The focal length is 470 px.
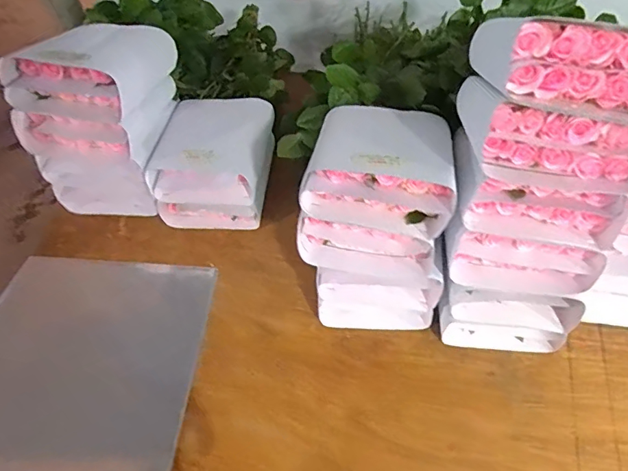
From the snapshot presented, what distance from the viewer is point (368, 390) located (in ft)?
2.358

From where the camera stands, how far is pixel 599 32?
1.525ft

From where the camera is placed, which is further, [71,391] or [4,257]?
[4,257]

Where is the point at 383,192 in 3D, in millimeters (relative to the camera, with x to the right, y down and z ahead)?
(87, -53, 591)

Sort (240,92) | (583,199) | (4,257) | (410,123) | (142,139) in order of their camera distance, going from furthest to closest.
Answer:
(4,257)
(240,92)
(142,139)
(410,123)
(583,199)

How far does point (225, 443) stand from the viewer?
70.6 centimetres

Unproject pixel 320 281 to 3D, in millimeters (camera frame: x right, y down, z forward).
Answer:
(9, 66, 674)

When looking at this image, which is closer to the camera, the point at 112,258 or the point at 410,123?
the point at 410,123

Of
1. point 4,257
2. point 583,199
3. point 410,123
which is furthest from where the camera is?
point 4,257

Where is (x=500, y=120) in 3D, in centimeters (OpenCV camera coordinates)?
(20.3, -12.6, 51.5)

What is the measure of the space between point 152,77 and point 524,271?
62.5 centimetres

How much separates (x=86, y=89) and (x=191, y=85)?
9.00 inches

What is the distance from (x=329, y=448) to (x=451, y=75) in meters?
0.561

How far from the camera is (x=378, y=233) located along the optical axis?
62.5 cm

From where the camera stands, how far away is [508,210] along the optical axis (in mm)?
585

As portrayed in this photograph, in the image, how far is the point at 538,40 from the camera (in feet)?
1.546

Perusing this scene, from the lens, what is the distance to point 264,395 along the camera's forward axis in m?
0.722

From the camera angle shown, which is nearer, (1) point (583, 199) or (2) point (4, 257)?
(1) point (583, 199)

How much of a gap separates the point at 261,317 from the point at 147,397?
8.84 inches

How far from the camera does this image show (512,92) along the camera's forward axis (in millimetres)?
492

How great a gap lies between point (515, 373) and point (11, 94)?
0.832m

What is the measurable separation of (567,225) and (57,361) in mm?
810

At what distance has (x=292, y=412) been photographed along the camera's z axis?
2.322 ft
